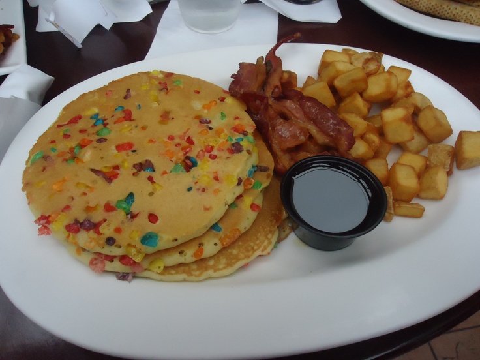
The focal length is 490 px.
Estimate the real-world distance between the dark syrup in cup at (332, 201) and pixel (316, 110).
Around 63 millimetres.
Give the depth of the dark syrup in cup relative to the camera.
Around 297 millimetres.
Estimate, in the real 3D scene, the distance from the crispy bacon at (289, 113) to pixel (4, 60).
Around 251 millimetres.
How far is pixel (80, 177) from where the picture was taken?
Around 288 millimetres.
What distance separates the crispy bacon at (289, 113) from the camera?
Around 322 millimetres.
What's the distance to the diced potato cube at (404, 182) from the camera position?
Around 299 millimetres.
Which is further off, pixel (4, 60) or pixel (316, 110)?
Pixel (4, 60).
Length of the straight line joining the diced potato cube at (404, 182) and pixel (80, 177)?
Around 194 millimetres.
